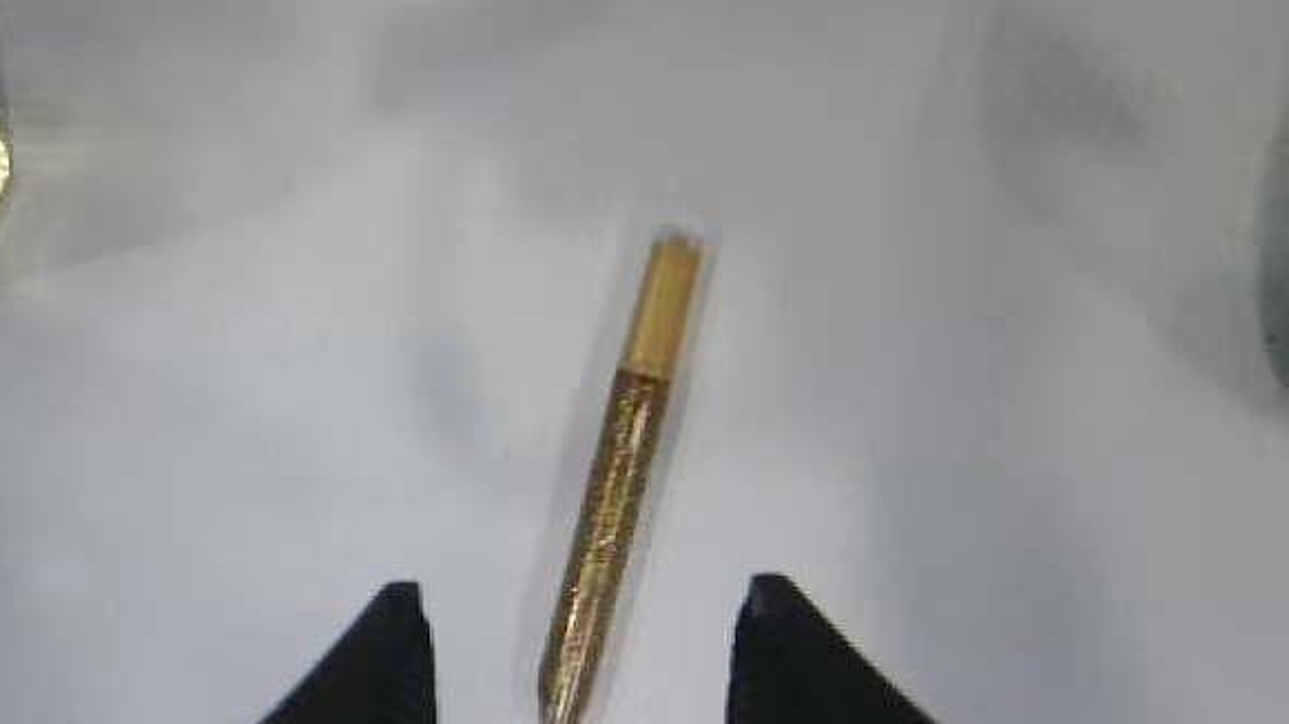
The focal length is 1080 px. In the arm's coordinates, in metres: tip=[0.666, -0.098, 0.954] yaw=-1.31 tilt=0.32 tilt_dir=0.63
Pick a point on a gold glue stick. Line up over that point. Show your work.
Gold glue stick: at (619, 492)
Going straight down, the gripper lands at: (634, 411)
Error right in the image ≈ -0.003 m
Error up in the image ≈ -0.020 m
Image right, in the arm's axes = (cos(yaw), sin(yaw)) = (cos(-1.31), sin(-1.31)) = (0.258, -0.966)
Image up, in the arm's axes = (-sin(yaw), cos(yaw)) = (0.966, 0.258)
Move = error right · image right + error up · image up = -0.003 · (0.258, -0.966) + (-0.020) · (0.966, 0.258) = (-0.020, -0.002) m
New position = tip + move = (0.666, -0.098) + (-0.020, -0.002) = (0.646, -0.100) m
Length of the move = √((-0.020)² + (-0.002)²) = 0.02010 m
Lined up already (within 0.02 m)? 0.02010 ≥ 0.02, so no
